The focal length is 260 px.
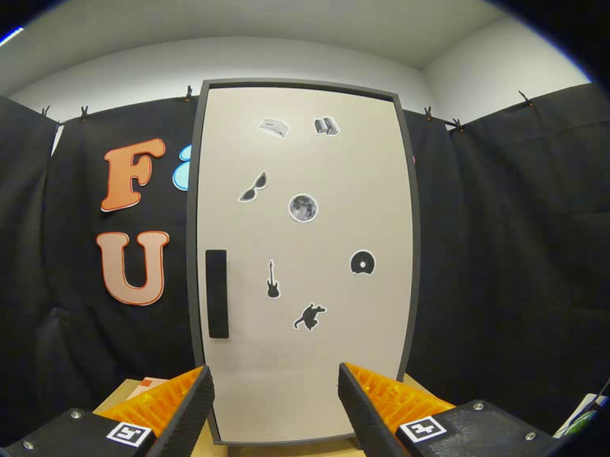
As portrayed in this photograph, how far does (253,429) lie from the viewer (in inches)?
14.33

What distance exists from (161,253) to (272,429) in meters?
0.780

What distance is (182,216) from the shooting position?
2.938ft

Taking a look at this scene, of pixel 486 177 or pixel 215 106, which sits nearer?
pixel 215 106

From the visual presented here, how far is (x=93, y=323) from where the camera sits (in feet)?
2.596

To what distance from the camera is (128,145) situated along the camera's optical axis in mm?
884

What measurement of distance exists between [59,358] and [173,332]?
0.621 metres

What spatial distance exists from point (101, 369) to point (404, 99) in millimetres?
2186

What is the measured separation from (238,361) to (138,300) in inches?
27.95

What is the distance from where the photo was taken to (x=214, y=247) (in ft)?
1.271

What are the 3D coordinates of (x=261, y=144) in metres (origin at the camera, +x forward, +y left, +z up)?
(0.414, 0.068, 0.161)

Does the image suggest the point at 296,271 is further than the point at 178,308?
No

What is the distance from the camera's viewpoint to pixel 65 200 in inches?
31.35

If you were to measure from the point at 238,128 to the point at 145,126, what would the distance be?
2.668 feet

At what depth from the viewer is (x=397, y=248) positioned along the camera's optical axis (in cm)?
44.0

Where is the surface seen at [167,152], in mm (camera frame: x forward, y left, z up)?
(913, 531, 369)

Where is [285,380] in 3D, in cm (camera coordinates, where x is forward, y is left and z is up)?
(38.6, 2.6, -30.1)

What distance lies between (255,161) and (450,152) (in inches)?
42.61

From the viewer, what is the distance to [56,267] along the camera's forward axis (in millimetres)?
751

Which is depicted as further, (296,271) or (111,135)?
(111,135)

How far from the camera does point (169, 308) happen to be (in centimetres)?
85.5
